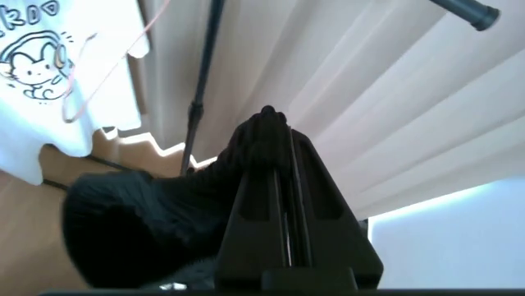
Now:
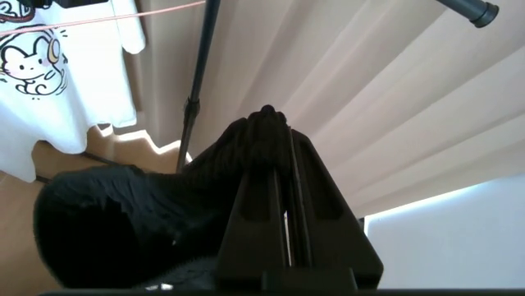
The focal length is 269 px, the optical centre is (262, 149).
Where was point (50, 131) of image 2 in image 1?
[56, 134]
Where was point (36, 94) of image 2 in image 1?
[43, 99]
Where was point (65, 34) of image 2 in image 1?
[71, 39]
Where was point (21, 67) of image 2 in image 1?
[29, 72]
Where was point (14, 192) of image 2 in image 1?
[21, 195]
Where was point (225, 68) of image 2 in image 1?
[228, 71]
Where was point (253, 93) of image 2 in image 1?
[256, 95]
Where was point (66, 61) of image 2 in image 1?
[72, 66]
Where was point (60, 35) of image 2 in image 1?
[66, 41]
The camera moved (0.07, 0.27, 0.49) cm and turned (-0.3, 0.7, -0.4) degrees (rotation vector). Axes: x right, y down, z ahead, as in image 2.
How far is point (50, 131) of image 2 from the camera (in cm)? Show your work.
In image 1: (56, 134)
Lens distortion: small
Corrected for the turn = (56, 134) rotated by (0.3, -0.7, 0.4) degrees = (51, 131)
Shift in x = 51 - 50 = 1 px, too small to triangulate
Estimated depth ≈ 76.9 cm
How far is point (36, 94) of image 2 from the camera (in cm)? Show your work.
In image 1: (43, 99)
Lens distortion: too large to triangulate
Estimated depth ≈ 62.0 cm
